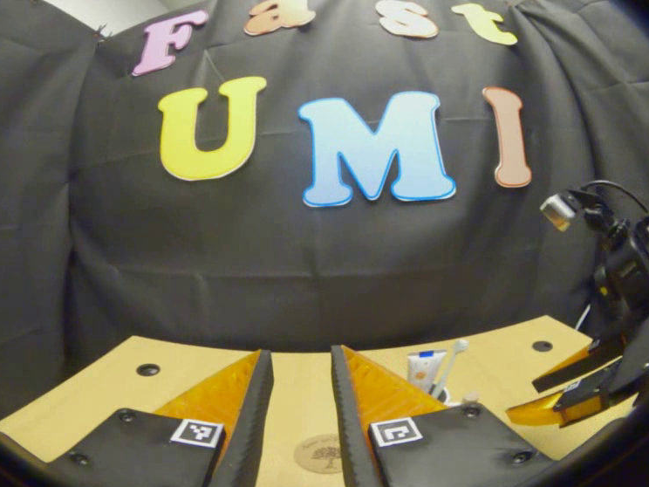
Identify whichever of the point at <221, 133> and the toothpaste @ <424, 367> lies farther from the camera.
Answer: That would be the point at <221, 133>.
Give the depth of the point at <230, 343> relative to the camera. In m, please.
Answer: 0.785 metres from the camera.
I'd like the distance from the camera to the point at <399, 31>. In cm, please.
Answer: Close to 66.3 centimetres.
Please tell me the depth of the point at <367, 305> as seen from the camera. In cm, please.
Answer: Depth: 76.7 centimetres.
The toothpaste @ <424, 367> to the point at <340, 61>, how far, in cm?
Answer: I get 90.6 centimetres.
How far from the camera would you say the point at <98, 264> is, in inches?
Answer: Around 29.4 inches.
